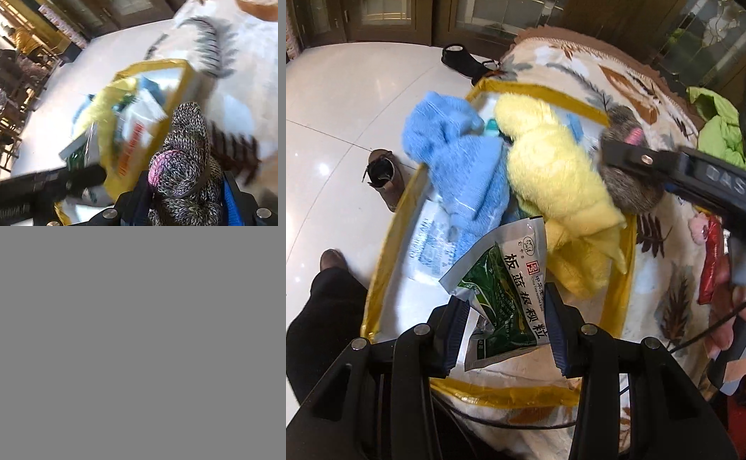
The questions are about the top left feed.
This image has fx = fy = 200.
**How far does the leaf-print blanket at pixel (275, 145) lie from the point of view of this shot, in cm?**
approx. 16.6 centimetres

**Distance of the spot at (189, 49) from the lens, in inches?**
approx. 12.9 inches

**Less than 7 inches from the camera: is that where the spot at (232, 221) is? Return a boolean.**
true

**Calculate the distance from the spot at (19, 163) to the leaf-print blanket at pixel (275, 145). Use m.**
approx. 2.917 metres

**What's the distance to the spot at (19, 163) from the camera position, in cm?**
approx. 233.8 centimetres

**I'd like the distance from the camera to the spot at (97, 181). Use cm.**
approx. 16.4 centimetres

